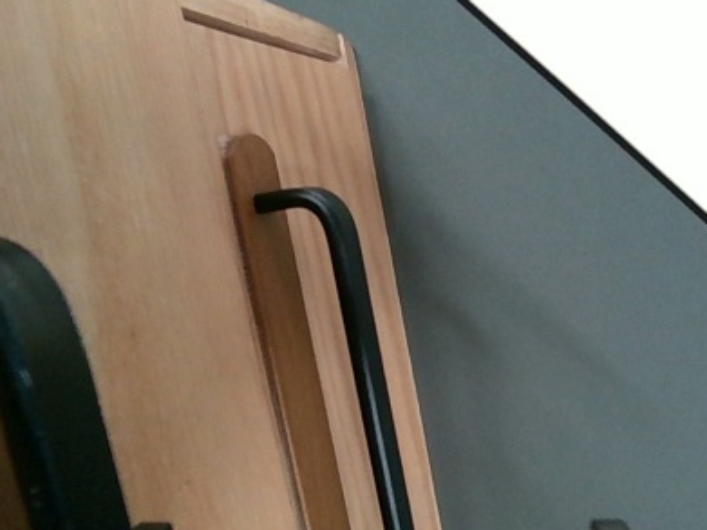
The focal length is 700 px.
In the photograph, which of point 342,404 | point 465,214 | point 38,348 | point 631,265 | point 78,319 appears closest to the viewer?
point 38,348

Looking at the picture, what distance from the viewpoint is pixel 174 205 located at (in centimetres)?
21.5

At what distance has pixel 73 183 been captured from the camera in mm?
181

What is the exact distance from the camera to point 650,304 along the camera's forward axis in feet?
1.072

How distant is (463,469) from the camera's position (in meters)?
0.383

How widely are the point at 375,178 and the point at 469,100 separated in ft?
0.208

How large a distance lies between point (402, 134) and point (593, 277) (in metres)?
0.122

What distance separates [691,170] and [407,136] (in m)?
0.140

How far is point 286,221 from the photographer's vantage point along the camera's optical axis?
0.270 metres

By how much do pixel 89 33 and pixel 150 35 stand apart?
2.6cm

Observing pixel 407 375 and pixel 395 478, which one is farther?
pixel 407 375

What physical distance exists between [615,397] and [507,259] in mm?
89

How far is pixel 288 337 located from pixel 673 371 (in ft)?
0.640

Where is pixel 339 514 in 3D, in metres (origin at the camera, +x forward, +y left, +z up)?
(0.270, 0.005, -0.098)

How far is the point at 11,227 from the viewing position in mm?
163

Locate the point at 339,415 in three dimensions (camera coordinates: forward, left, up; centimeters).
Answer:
(28.5, 0.5, -6.2)

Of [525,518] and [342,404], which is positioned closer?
[342,404]

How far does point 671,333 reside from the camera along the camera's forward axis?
32.4 centimetres

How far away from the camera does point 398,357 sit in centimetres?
36.6

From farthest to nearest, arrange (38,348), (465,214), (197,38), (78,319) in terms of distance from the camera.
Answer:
(465,214) → (197,38) → (78,319) → (38,348)

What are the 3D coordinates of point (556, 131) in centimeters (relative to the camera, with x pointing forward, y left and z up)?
(33.3, -9.8, 6.5)

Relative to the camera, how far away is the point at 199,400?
0.209 m

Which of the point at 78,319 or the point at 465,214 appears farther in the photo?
the point at 465,214
